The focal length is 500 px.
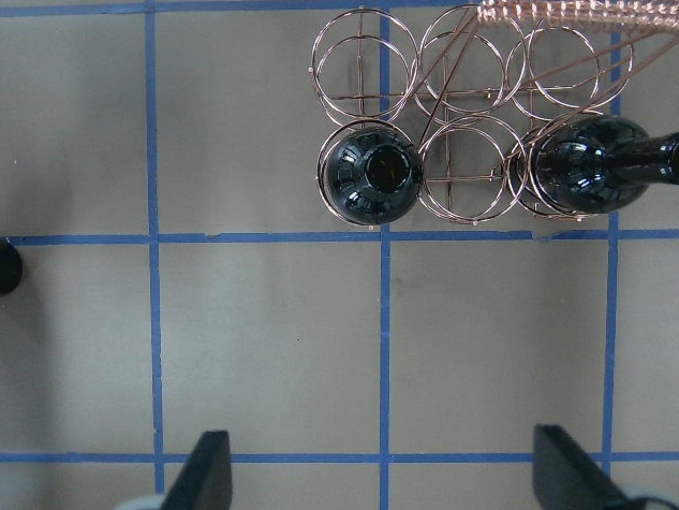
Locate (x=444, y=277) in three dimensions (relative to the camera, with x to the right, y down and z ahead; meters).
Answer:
(0.110, 0.024, 0.518)

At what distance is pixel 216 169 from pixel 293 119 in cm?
9.5

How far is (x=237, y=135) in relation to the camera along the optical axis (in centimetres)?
51.4

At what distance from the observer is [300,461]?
0.536 metres

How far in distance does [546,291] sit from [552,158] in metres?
0.189

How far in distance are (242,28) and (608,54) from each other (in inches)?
14.77

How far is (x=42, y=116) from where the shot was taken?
0.518m

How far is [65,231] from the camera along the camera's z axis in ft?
1.725

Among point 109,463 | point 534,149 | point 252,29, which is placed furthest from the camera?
point 109,463

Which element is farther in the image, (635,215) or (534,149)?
(635,215)

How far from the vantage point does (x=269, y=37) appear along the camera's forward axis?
506 millimetres

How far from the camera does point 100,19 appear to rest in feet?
1.670

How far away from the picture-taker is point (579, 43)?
499 mm

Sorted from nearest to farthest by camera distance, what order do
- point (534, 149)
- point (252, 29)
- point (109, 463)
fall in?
point (534, 149)
point (252, 29)
point (109, 463)

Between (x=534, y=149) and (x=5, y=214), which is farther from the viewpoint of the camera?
(x=5, y=214)

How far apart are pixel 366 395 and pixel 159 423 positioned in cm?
22.5

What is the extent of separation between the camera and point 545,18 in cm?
19.3

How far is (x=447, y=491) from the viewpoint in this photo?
53.3 centimetres

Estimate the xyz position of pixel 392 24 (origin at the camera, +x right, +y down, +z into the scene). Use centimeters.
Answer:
(5.4, -23.5, 50.3)

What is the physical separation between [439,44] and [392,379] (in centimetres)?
35.0

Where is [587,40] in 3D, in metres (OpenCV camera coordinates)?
(0.232, -0.201, 0.458)

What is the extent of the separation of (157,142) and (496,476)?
50.4cm
